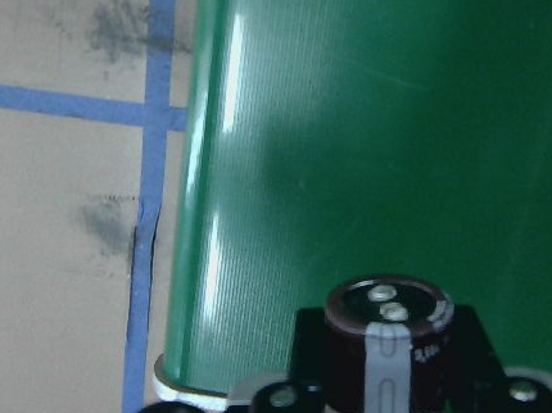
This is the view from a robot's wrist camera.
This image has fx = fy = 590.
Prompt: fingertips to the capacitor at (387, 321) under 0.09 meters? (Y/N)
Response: Y

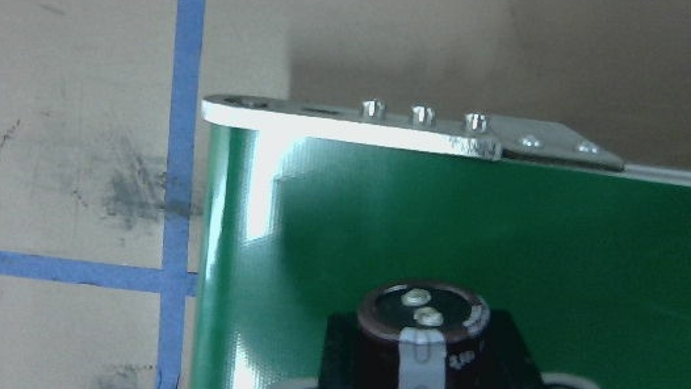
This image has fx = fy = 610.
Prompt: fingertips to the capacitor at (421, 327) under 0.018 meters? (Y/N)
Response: N

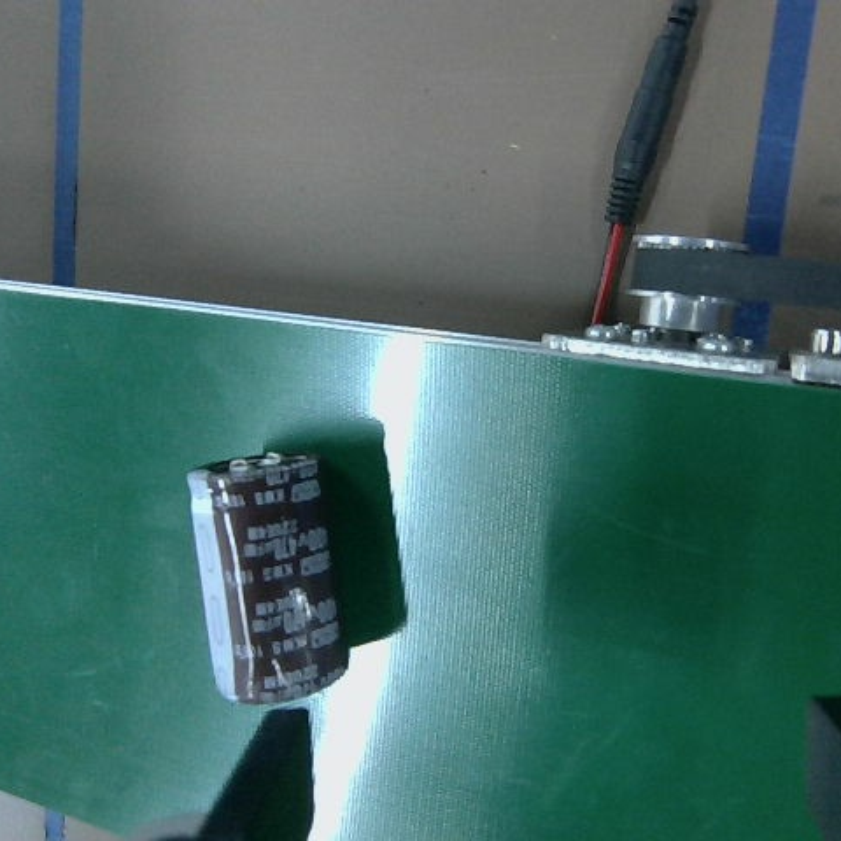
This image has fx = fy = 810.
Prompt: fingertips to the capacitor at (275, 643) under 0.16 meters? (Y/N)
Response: Y

